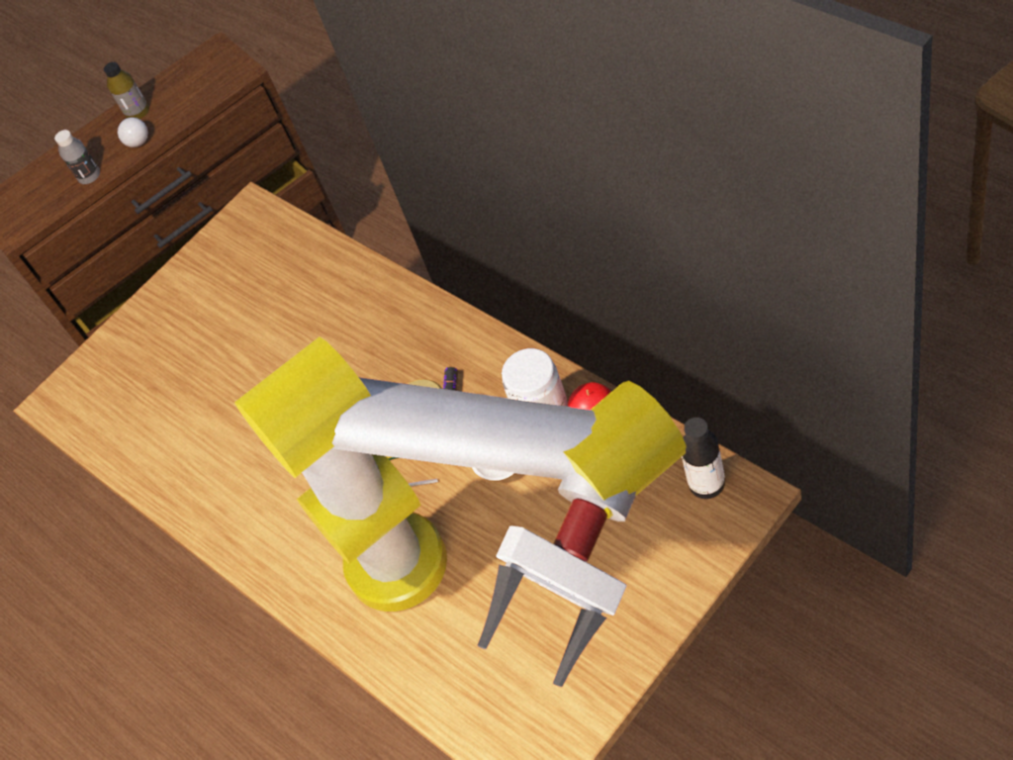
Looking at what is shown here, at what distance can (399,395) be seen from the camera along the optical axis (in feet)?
5.043

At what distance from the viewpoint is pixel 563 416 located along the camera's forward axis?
156.2 cm

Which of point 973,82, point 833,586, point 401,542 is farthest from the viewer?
point 973,82

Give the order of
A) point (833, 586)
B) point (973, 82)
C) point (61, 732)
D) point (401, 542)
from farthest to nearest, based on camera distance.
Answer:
1. point (973, 82)
2. point (61, 732)
3. point (833, 586)
4. point (401, 542)

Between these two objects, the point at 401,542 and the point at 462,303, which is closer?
the point at 401,542

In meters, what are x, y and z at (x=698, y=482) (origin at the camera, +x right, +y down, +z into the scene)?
(0.254, 0.135, 1.861)

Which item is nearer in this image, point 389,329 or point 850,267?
point 850,267

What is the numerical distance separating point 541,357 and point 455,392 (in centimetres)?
39.0

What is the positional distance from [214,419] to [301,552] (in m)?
0.295

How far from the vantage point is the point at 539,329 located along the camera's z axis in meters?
2.792

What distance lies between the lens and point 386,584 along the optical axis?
6.197ft

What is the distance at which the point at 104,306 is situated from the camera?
9.844 feet

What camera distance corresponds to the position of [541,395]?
1.923m

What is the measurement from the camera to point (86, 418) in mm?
2213

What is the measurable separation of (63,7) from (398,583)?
9.053 ft

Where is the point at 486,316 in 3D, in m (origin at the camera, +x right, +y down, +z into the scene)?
(-0.031, -0.098, 2.153)

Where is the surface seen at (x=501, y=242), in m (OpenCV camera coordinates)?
(-0.010, -0.253, 2.603)

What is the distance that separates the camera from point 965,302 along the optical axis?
9.238 feet

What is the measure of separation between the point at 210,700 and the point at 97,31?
2094mm

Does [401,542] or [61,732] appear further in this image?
[61,732]

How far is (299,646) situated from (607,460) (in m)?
1.342

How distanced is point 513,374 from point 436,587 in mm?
307

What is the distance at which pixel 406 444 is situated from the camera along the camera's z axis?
153.6cm
